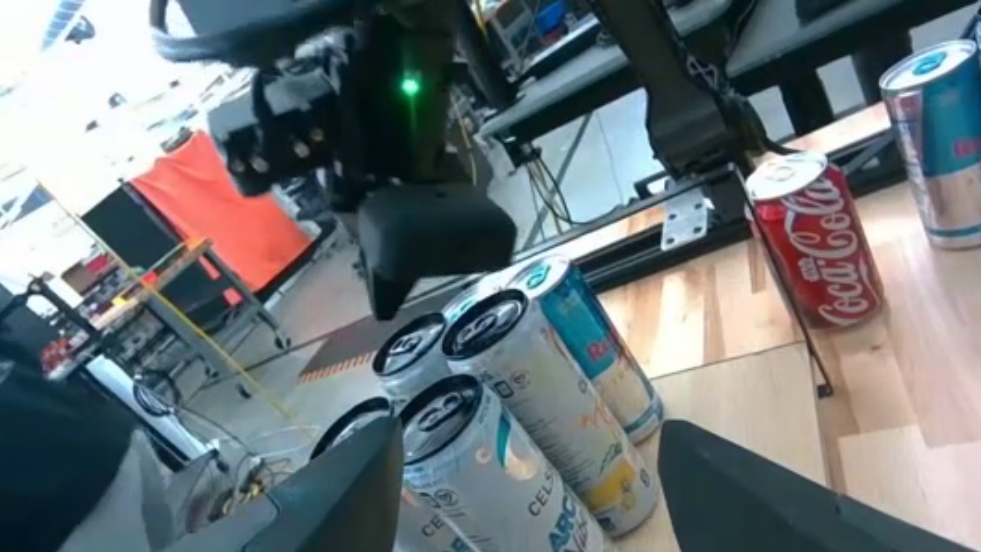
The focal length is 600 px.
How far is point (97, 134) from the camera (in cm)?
447.4
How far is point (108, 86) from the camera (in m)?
4.491
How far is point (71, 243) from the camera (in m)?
4.413
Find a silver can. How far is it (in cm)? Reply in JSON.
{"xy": [552, 284], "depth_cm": 36.2}
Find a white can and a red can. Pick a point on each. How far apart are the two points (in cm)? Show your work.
White can: pixel (502, 345), depth ≈ 29.8 cm
Red can: pixel (811, 225), depth ≈ 39.1 cm
Offset across the image ≈ 22.1 cm
Depth offset = 39.1 - 29.8 = 9.3 cm
Total distance = √(offset across the image² + depth offset²) = √(22.1² + 9.3²) = 24.0 cm
